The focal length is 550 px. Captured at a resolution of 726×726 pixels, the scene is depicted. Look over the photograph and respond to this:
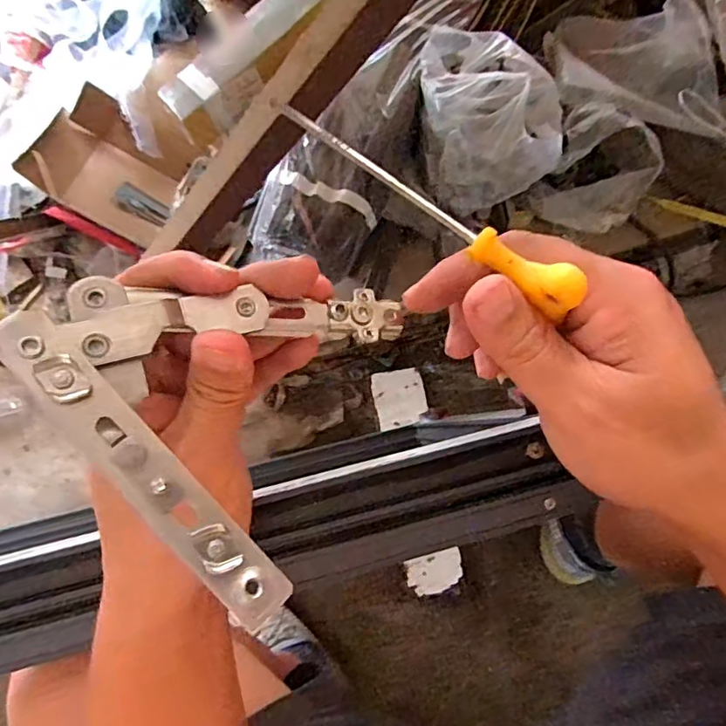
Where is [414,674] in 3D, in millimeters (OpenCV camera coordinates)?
(75, 452, 794)

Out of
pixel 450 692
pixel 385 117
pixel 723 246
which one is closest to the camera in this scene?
pixel 385 117

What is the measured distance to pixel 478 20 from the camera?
792 millimetres

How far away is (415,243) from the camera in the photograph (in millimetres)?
723

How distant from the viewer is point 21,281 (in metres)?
0.947

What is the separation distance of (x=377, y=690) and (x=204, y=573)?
0.723 meters

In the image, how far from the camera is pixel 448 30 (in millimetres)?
661

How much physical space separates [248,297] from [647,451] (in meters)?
0.168

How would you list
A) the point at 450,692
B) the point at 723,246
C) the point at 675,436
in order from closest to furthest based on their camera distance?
the point at 675,436 → the point at 450,692 → the point at 723,246

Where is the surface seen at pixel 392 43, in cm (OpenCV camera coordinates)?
(3.7, -40.8, 70.0)

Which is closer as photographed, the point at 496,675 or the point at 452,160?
the point at 452,160

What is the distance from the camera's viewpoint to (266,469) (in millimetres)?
863

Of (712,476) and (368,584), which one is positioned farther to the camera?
(368,584)

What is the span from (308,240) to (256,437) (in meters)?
0.387

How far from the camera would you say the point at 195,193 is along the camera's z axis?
1.529 ft

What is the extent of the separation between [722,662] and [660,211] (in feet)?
1.894

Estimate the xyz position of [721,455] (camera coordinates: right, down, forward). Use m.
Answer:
(0.136, 0.035, 0.209)

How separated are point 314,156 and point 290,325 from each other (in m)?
0.440

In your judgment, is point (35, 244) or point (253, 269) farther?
point (35, 244)

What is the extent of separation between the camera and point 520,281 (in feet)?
0.686

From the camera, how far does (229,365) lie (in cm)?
21.4

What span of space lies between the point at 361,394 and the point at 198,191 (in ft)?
1.668

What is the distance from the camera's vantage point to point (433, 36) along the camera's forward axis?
666 millimetres
